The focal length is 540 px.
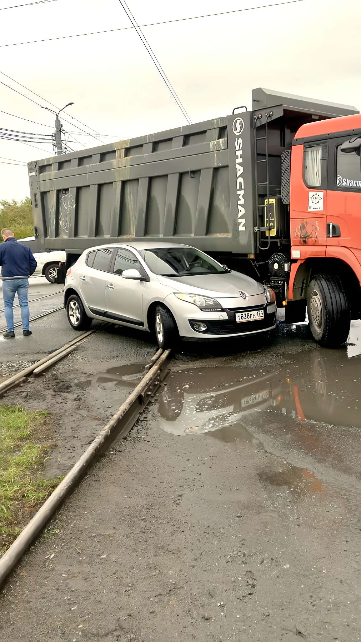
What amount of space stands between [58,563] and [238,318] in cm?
481

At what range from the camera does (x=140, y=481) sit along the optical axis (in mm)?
3803

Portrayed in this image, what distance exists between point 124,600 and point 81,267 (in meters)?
7.50

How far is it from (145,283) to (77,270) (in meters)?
2.16

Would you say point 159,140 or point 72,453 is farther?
point 159,140

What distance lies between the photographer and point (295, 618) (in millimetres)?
2352

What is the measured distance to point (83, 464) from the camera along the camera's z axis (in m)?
3.91

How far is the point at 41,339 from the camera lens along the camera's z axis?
30.7 ft

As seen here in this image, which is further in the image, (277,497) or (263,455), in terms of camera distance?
(263,455)

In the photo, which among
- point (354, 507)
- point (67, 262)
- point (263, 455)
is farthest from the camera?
point (67, 262)

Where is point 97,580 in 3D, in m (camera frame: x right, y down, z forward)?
(-0.41, 1.28, 2.69)

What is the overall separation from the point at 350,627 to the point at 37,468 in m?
2.55

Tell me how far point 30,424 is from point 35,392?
1.15m

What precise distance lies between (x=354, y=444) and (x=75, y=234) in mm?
9124

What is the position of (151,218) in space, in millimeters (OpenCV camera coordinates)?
(-538, -1920, 10211)

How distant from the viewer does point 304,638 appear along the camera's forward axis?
88.3 inches

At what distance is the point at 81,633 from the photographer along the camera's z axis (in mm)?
2340

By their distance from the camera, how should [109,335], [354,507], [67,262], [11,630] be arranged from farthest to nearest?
1. [67,262]
2. [109,335]
3. [354,507]
4. [11,630]

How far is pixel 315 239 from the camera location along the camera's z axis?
24.1 feet

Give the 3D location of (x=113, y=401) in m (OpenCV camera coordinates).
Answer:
(-0.69, 0.84, 5.64)

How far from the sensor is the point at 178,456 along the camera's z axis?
419 centimetres

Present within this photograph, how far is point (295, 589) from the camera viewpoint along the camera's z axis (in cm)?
254
